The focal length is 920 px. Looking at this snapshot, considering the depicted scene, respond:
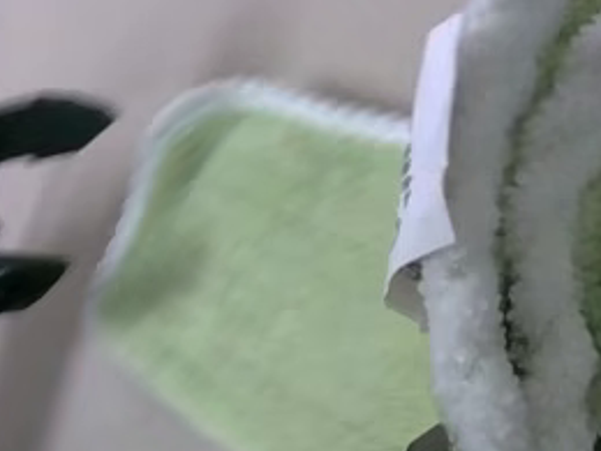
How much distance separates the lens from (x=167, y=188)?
343 mm

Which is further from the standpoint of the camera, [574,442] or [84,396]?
[84,396]

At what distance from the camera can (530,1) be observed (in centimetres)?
8.5

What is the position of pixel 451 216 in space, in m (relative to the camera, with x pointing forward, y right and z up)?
(0.076, 0.013, 0.001)

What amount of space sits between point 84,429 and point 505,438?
10.84 inches

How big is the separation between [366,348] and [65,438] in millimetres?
146

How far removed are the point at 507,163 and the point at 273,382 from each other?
18.4cm

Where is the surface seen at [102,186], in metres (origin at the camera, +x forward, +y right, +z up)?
(0.388, -0.080, 0.015)

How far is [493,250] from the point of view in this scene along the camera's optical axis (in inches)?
3.00

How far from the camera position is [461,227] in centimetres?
7.5

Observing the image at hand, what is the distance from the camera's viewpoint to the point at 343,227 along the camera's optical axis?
26.1 centimetres

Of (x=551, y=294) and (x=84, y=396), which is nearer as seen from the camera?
(x=551, y=294)

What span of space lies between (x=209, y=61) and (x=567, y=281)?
299 mm

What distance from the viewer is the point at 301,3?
33.3 centimetres

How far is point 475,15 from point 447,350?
0.032 meters

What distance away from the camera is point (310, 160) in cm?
28.7

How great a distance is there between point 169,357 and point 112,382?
0.111 ft

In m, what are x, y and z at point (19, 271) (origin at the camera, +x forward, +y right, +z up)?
(0.322, -0.095, -0.017)

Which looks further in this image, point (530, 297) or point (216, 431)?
point (216, 431)

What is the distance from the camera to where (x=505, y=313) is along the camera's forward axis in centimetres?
7.5

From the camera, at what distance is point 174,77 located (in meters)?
0.381
